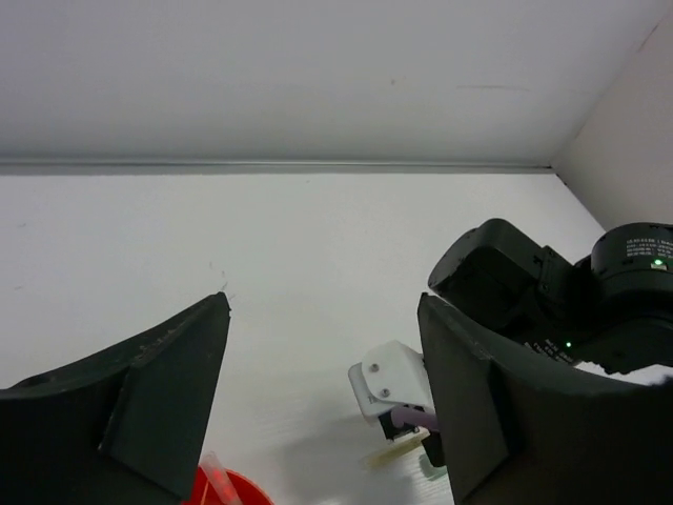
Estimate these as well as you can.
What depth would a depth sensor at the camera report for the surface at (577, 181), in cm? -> 97.5
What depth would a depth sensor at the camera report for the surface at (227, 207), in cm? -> 61.0
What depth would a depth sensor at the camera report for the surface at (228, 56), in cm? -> 60.1
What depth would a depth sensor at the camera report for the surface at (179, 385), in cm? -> 10.6
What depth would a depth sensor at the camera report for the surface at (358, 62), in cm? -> 67.0
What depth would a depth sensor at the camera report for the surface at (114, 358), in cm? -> 8.8
